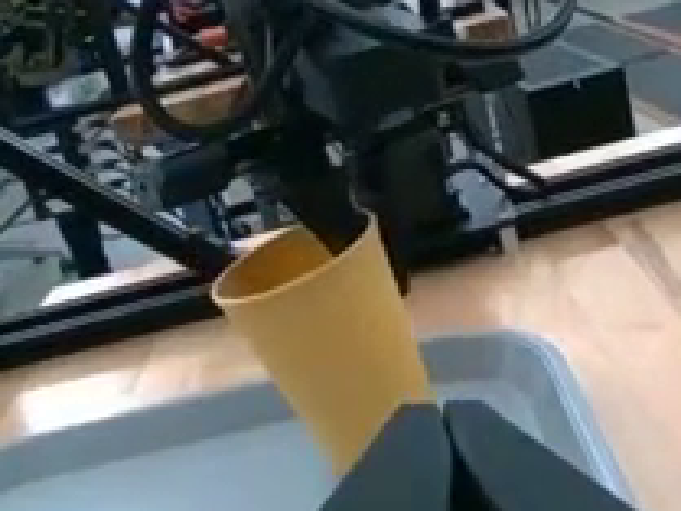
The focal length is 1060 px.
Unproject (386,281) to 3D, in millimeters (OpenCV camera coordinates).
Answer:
(21, 12, 477)

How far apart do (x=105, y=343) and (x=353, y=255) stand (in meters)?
0.411

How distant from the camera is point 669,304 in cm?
60.4

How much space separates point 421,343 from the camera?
587mm

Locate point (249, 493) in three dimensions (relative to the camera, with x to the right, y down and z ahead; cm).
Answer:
(-4.5, 11.9, 52.7)

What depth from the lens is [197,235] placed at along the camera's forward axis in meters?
0.796

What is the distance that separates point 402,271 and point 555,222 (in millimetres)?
143

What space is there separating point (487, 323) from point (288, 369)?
0.705 feet

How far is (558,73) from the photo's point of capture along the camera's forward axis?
9.296 feet

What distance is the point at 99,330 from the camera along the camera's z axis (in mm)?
816

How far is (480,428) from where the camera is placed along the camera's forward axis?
9.8 centimetres

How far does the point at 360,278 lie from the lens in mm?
462

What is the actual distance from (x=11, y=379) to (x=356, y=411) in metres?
0.415

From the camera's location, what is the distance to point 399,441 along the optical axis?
0.312ft

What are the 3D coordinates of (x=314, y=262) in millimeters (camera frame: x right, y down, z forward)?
(-12, 3, 503)

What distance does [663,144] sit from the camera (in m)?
0.840
